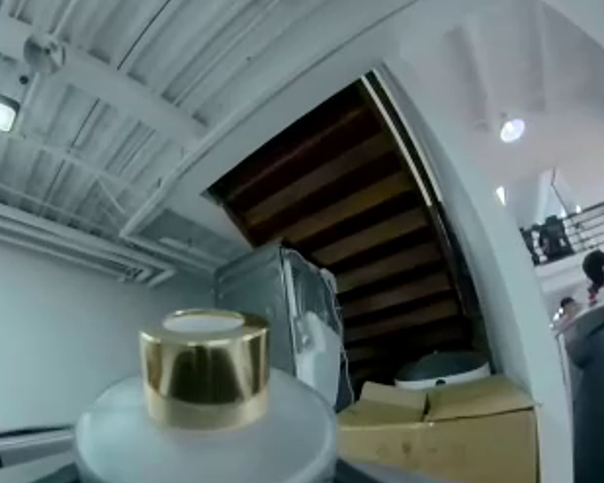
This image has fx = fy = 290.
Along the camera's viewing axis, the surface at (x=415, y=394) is 1.12 m out.
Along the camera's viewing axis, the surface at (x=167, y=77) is 1.57 m out.
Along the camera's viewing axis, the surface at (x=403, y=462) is 0.61 m out.
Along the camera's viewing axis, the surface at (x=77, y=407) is 1.62 m out.
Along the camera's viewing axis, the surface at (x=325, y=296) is 1.68 m out.
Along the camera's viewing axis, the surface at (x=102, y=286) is 2.36 m out.
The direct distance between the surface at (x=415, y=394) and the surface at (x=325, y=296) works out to 0.72 m.
